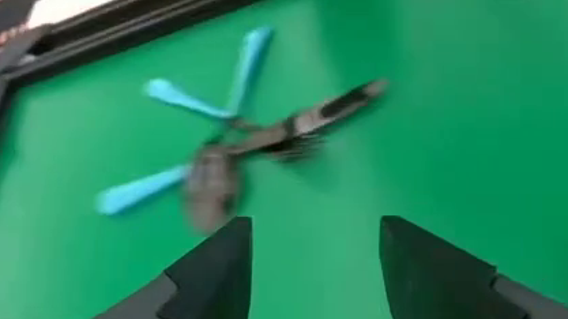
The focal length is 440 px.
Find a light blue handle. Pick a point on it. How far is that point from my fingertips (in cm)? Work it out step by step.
Where the fingertips would meet: at (325, 237), depth ≈ 11.0 cm
Light blue handle: at (124, 195), depth ≈ 33.8 cm
Ahead = object depth - fingertip depth = 33.8 - 11.0 = 22.8 cm
Right of the fingertips ≈ -13.3 cm
Down from the fingertips ≈ 0.8 cm
Distance = sqrt(ahead^2 + right^2 + down^2) = sqrt(22.8^2 + (-13.3)^2 + 0.8^2) = 26.4 cm
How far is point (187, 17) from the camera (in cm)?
43.0
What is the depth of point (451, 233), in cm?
24.2
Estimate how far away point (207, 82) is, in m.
0.382
